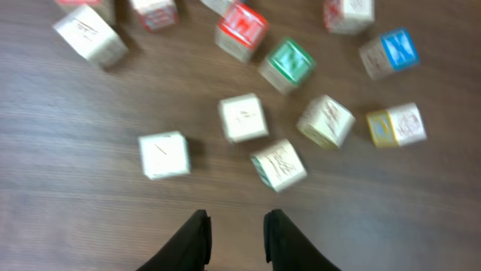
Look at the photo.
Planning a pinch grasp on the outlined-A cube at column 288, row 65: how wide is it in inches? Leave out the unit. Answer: 1.5
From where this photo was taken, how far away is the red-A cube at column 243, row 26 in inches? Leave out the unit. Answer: 7.8
